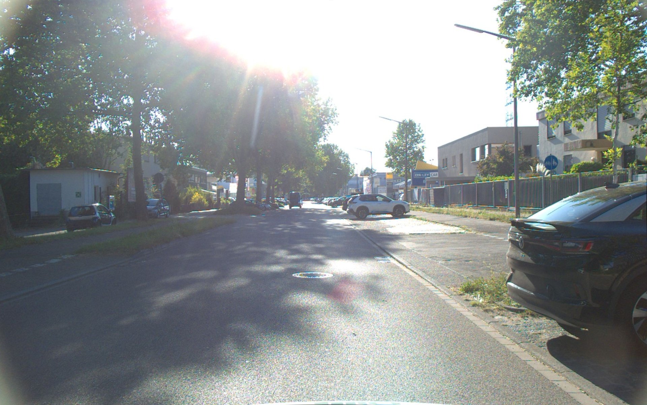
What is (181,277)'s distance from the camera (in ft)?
37.0

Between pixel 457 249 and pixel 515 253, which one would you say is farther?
pixel 457 249

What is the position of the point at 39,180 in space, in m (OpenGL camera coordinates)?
(-21.23, 1.33, -39.89)

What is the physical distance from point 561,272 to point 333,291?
4.59 metres

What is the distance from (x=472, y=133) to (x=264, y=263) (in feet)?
168

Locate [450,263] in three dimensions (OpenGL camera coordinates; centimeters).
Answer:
(286, -144, -1277)

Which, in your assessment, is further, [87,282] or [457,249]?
[457,249]

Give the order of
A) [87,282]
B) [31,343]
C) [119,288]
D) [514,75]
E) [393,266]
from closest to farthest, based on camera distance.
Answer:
[31,343] < [119,288] < [87,282] < [393,266] < [514,75]

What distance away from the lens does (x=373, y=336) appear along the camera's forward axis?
6.33m

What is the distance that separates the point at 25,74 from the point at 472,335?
2308cm

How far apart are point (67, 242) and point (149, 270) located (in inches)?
283

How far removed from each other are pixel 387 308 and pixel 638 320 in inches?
137

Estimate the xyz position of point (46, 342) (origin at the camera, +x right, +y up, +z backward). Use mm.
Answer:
(-3247, -1568, -6254)

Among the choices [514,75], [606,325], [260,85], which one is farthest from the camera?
[260,85]

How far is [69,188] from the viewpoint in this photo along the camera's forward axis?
131ft

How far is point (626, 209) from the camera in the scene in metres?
5.39

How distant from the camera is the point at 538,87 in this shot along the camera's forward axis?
73.9ft

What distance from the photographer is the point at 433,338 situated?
249 inches

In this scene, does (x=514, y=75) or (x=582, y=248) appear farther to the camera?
(x=514, y=75)

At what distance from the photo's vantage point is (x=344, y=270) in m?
12.1

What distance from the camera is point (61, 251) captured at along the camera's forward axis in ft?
51.8

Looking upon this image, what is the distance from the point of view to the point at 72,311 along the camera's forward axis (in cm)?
809

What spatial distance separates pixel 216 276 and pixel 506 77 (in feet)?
58.5
